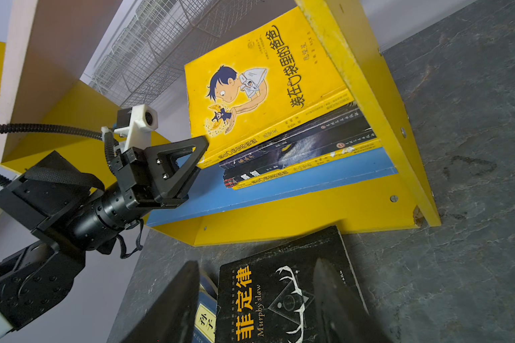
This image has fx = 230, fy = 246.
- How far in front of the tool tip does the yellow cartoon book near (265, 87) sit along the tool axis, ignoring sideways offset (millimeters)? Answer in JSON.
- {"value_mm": 184}
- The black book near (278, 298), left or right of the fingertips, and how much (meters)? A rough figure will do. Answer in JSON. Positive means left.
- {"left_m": -0.03}
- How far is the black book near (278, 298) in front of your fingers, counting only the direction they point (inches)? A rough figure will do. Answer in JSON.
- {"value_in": 5}
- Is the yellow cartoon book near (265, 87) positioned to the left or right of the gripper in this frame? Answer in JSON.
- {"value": "right"}
